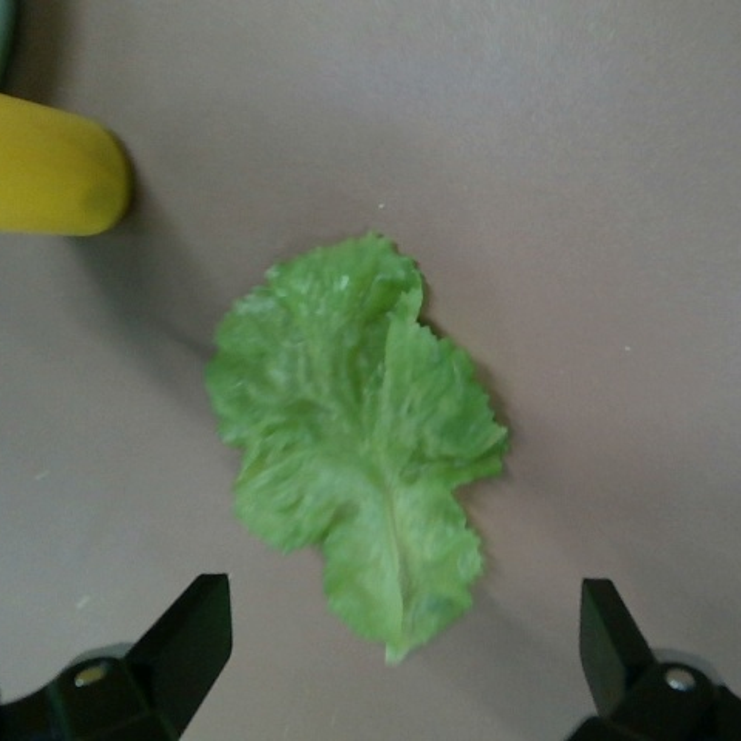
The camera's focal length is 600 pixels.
In the gripper's forward direction, the gap from the tips to the leaf located at [354, 433] measures 0.064 metres.
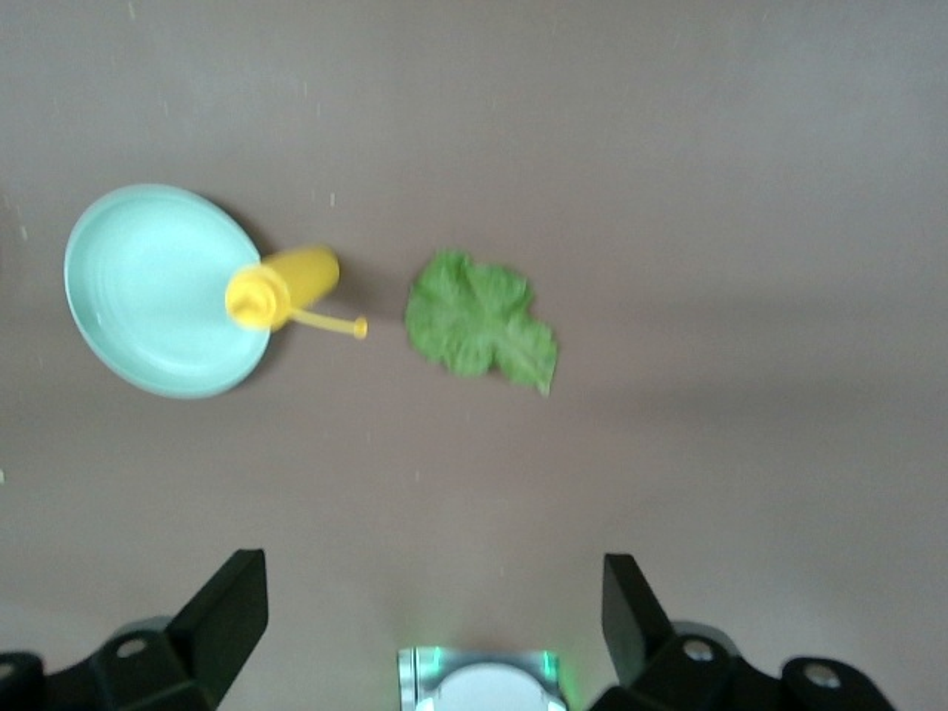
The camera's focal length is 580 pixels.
In the gripper's forward direction, the gap from the tips to the yellow squeeze bottle located at [283, 286] measures 0.263 metres.
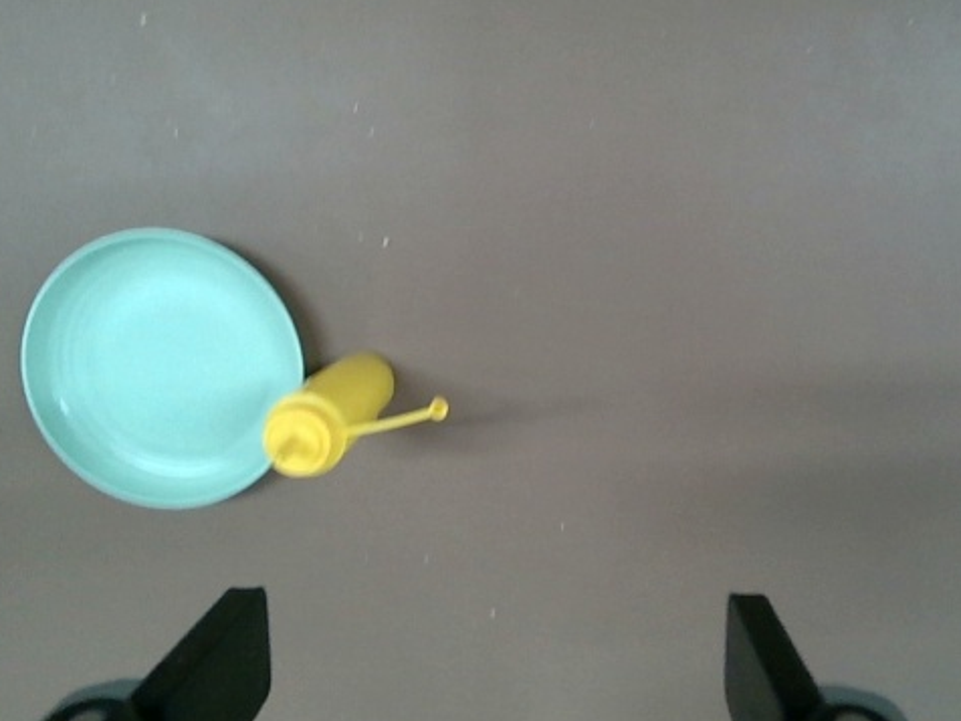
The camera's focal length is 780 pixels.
In the gripper's forward direction, the gap from the tips to the mustard bottle located at [328, 423] measures 0.265 metres.
